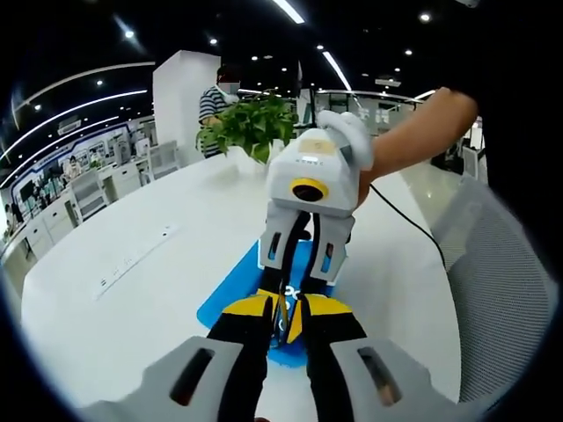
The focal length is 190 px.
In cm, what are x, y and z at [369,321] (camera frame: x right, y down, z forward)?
(10.6, 13.9, 18.8)

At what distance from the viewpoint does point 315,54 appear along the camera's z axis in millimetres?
3034

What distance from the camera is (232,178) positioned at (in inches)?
28.71

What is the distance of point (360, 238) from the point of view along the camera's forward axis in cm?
34.2

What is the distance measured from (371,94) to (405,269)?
6444 millimetres

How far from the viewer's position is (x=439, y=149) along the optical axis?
0.184 metres

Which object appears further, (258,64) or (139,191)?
(258,64)

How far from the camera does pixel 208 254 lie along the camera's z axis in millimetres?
322

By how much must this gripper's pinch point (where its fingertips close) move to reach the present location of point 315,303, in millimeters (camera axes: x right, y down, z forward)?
(13, -6, -20)

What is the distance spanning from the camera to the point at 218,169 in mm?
890

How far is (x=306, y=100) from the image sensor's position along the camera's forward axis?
5.822ft

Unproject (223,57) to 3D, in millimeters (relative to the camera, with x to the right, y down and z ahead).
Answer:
(-1312, -3292, 2774)

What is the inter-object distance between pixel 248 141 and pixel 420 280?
24.52 inches

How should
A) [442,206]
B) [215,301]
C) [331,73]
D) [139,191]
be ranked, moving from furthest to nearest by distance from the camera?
[331,73] > [442,206] > [139,191] > [215,301]

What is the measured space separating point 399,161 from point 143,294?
0.441 m

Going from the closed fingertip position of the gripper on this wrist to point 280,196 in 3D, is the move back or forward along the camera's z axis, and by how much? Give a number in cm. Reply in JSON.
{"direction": "forward", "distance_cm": 3.8}

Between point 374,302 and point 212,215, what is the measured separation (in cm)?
40.9

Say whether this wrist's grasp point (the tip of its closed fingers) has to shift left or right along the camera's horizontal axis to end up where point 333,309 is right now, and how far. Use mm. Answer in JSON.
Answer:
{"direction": "right", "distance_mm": 23}

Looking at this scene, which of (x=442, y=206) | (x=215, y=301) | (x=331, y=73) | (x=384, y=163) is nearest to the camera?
(x=215, y=301)

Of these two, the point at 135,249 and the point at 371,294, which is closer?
the point at 371,294

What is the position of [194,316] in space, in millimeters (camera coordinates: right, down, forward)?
(-124, 144, 203)

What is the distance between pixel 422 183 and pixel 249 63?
4.622 m

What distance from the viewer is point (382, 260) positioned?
0.282 meters

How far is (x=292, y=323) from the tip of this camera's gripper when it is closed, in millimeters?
47

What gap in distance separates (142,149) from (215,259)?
3.373 m

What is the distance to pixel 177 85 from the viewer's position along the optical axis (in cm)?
219.3

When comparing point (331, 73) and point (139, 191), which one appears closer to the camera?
point (139, 191)
